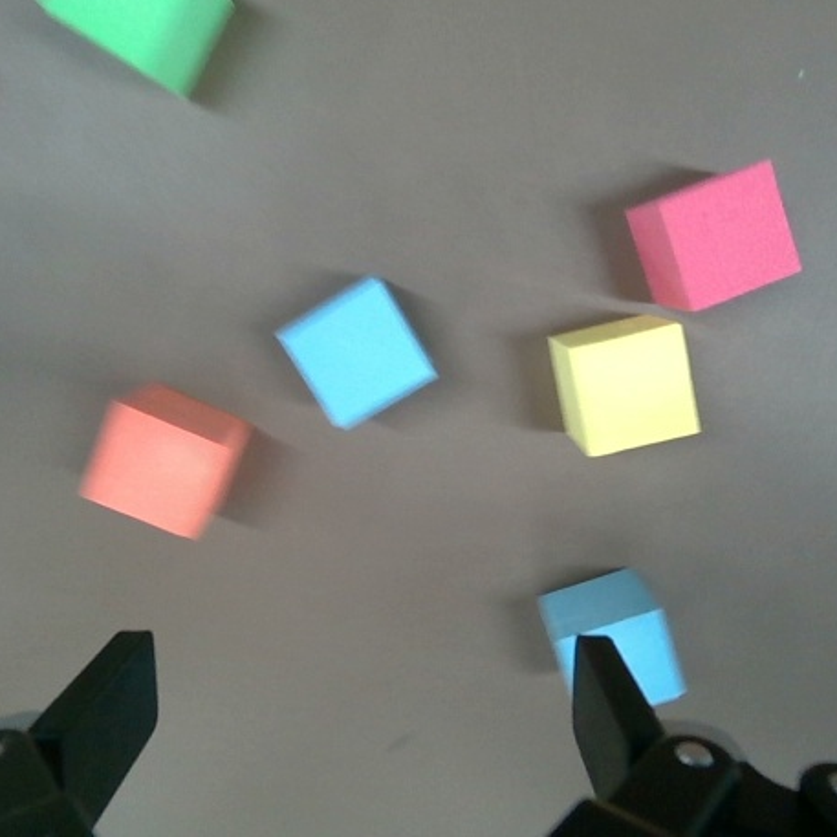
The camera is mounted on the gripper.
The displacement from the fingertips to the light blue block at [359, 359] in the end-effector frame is 0.016 m to the left, 0.067 m up and 0.224 m forward.
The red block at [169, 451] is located 0.262 m from the end effector's fingertips.
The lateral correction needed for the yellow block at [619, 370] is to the right.
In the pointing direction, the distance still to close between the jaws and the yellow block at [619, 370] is 0.223 m.
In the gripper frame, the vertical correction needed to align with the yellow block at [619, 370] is 0.061 m up.
